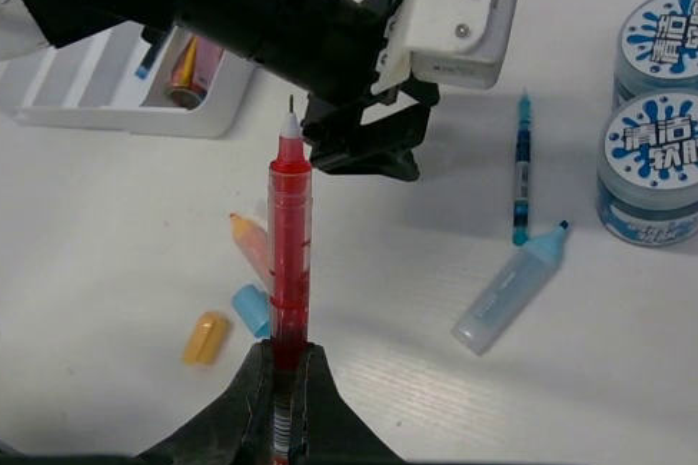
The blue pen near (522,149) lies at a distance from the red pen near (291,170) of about 321 mm.
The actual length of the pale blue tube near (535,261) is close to 102 mm.
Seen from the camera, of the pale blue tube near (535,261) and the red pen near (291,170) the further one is the pale blue tube.
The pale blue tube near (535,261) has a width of 26 mm.
